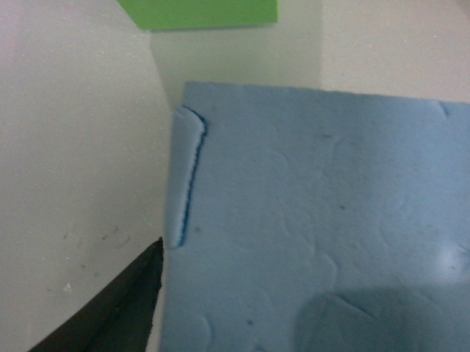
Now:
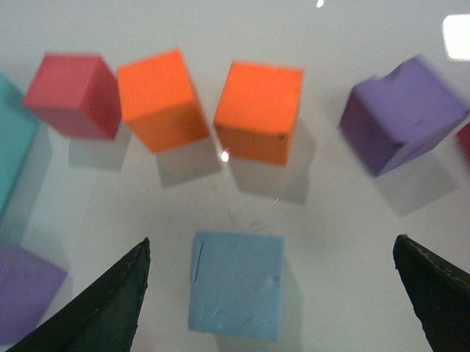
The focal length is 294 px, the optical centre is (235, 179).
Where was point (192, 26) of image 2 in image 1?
out of view
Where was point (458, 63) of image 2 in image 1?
out of view
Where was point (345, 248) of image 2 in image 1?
out of view
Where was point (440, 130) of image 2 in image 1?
out of view
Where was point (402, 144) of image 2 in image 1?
out of view
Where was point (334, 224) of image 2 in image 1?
out of view
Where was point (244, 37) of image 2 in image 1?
out of view
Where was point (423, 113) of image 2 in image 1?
out of view
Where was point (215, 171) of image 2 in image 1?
out of view
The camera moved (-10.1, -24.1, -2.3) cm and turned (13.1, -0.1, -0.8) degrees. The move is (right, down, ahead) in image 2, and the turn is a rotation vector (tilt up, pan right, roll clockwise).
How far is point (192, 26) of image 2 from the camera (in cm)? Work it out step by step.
Same point in image 1: out of view, so can't triangulate
Estimated depth ≈ 30.6 cm
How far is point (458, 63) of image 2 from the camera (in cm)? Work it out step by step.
Same point in image 1: out of view, so can't triangulate
Estimated depth ≈ 25.4 cm
